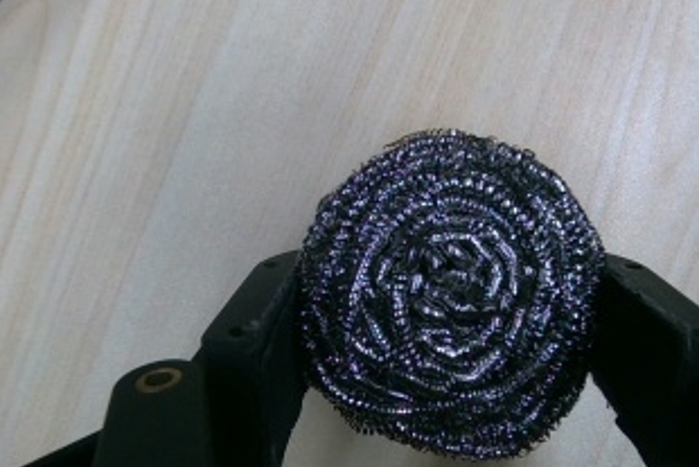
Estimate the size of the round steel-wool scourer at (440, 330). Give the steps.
True span ≈ 5.4 cm
Opposite edges: (423, 447), (469, 137)
Apparent span = √((469 − 423)² + (447 − 137)²) = 313 px
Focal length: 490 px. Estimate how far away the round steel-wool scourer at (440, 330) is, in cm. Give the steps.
Depth = focal length × true span ÷ apparent span = 490 × 5.4 ÷ 313 = 8.5 cm
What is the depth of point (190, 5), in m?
0.126
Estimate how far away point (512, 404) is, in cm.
8.4
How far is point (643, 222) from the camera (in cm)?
12.5
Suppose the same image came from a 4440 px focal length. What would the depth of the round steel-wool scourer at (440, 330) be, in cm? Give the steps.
Depth = focal length × true span ÷ apparent span = 4440 × 5.4 ÷ 313 = 76.6 cm
